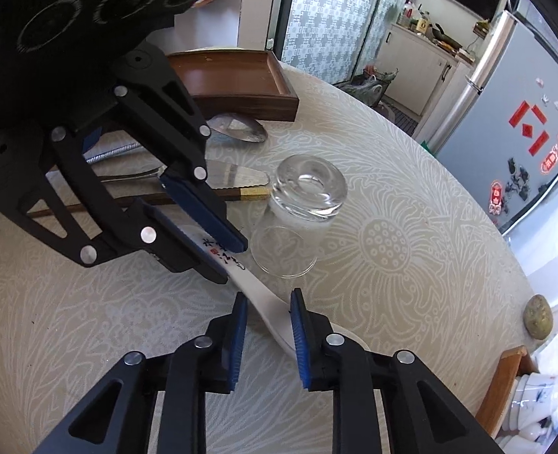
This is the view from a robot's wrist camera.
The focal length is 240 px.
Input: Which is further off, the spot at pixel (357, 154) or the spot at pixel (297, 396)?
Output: the spot at pixel (357, 154)
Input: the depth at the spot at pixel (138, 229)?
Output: 8.3 cm
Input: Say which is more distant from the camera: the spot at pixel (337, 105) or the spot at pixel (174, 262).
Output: the spot at pixel (337, 105)
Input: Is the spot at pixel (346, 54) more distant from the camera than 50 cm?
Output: yes
